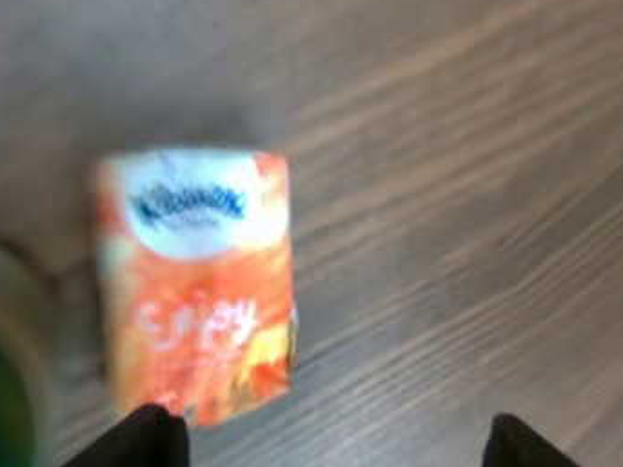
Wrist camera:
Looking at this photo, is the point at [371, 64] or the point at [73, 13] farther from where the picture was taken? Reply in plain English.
The point at [371, 64] is further.
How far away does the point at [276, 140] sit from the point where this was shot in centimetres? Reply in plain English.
Somewhere near 18.5 centimetres.
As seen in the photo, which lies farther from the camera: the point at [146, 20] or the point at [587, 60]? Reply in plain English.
The point at [587, 60] is the farther one.
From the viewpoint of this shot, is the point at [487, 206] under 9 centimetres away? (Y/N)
N.
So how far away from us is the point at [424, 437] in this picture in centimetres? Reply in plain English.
Close to 21.5 centimetres.
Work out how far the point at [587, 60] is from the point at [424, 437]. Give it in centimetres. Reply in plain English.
15.1 centimetres
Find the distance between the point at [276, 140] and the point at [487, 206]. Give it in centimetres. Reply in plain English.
Somewhere around 8.0 centimetres.
